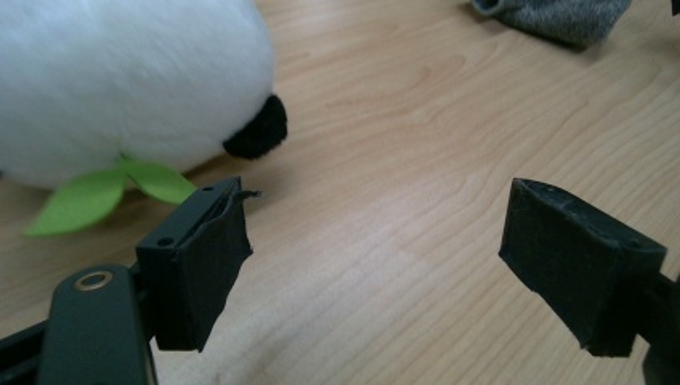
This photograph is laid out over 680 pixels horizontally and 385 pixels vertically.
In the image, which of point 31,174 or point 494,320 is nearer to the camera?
point 31,174

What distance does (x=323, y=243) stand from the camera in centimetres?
16.9

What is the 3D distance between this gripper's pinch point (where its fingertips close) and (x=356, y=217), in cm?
7.0

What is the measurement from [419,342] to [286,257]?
0.069m

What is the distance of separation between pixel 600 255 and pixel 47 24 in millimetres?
145

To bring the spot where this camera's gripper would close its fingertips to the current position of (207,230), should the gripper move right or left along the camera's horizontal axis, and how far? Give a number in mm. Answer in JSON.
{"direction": "left", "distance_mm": 38}

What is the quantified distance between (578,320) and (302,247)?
116 mm

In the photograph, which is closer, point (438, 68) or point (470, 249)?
point (470, 249)

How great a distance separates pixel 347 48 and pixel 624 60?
0.269 meters

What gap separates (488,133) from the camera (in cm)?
23.6

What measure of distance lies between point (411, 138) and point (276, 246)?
113 mm

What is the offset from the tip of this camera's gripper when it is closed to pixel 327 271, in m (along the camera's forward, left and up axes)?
(0.049, 0.015, -0.034)

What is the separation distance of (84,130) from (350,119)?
15.0cm

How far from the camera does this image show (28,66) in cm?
9.5

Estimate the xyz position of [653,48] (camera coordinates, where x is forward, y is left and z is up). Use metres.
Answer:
(0.350, -0.317, 0.145)

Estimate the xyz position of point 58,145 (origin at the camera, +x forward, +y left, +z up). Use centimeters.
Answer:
(10.9, 8.9, 1.5)

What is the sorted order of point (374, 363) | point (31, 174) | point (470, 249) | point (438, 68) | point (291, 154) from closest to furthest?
point (31, 174) → point (374, 363) → point (470, 249) → point (291, 154) → point (438, 68)

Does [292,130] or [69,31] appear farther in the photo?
[292,130]

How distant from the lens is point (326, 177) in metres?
0.195

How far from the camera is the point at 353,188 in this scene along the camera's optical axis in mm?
192

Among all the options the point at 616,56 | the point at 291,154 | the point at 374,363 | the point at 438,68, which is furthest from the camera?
the point at 616,56

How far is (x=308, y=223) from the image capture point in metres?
0.175

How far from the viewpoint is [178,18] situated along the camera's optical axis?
114 millimetres

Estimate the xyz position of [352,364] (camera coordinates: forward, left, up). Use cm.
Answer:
(13.8, -0.5, -6.8)

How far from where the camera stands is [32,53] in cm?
9.5

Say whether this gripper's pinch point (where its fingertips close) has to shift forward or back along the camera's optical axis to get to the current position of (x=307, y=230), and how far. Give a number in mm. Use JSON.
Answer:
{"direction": "forward", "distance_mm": 61}

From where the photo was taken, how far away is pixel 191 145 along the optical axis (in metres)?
0.137
